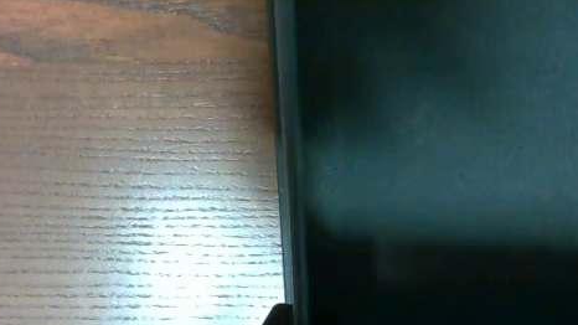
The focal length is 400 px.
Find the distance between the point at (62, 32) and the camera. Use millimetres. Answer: 136 millimetres
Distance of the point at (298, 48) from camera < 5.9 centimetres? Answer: No
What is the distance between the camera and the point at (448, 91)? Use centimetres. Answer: 13.8 centimetres
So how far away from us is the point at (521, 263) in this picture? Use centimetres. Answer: 15.0 centimetres
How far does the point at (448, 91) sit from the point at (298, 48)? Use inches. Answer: 2.1 inches
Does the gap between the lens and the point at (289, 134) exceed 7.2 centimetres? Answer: Yes
